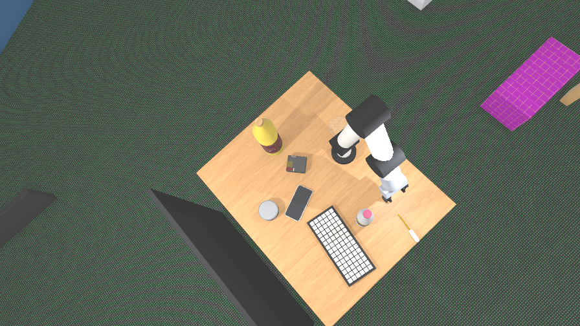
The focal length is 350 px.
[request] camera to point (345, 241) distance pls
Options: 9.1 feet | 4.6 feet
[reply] 4.6 feet
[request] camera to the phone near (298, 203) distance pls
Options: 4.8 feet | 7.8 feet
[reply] 4.8 feet
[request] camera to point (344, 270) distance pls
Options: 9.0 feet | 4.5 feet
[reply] 4.5 feet
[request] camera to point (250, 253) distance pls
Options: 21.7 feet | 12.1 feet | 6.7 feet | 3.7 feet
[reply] 6.7 feet
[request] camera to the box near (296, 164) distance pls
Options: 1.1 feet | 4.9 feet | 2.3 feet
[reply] 4.9 feet
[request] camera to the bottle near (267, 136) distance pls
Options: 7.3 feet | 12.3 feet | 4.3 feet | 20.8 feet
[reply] 4.3 feet
